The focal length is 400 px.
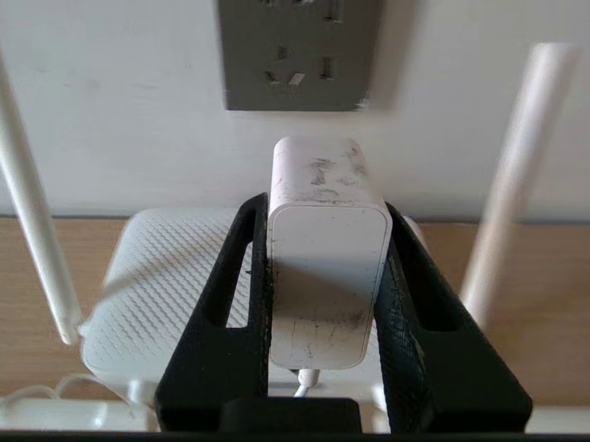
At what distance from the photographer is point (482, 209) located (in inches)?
13.47

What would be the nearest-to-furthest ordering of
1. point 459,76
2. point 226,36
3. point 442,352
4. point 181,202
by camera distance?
point 442,352 < point 226,36 < point 459,76 < point 181,202

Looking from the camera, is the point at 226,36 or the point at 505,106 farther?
the point at 505,106

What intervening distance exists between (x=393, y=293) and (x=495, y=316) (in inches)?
8.88

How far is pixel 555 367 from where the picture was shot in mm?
249

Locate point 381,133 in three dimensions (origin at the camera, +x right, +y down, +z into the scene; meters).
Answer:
(0.059, -0.061, 0.279)

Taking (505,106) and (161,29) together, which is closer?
(161,29)

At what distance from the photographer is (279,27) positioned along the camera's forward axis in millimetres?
202

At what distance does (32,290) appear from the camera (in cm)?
25.7

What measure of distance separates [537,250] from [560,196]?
56 mm

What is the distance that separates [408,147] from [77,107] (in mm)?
225

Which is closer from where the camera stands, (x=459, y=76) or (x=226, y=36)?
(x=226, y=36)

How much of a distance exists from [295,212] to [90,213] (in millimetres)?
273

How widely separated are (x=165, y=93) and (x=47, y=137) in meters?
0.090

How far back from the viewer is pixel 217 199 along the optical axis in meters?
0.310

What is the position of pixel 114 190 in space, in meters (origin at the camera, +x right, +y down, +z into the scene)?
(-0.137, -0.023, 0.297)

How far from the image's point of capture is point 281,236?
0.093 m

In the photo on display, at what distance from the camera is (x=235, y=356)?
0.069 meters

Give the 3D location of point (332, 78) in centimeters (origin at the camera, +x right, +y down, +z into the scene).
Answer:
(2.1, -8.1, 22.8)

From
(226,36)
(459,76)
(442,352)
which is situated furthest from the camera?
(459,76)

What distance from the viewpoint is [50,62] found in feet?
0.754

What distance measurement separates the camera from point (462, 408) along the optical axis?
61 mm

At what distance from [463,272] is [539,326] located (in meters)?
0.059
